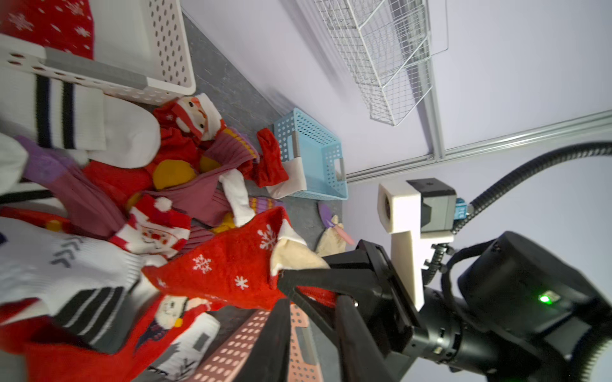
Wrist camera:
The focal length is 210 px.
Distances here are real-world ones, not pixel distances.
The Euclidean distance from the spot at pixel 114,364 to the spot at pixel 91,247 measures 110 millimeters.
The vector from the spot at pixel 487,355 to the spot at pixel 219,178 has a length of 397 millimeters.
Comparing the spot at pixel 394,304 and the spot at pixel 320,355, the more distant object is the spot at pixel 320,355.
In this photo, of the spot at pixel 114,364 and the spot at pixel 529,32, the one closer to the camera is the spot at pixel 114,364.
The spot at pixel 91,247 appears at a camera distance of 216 millimeters.
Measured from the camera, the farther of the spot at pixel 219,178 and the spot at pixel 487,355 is the spot at pixel 219,178.
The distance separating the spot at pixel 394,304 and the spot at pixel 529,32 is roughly 608 millimeters.
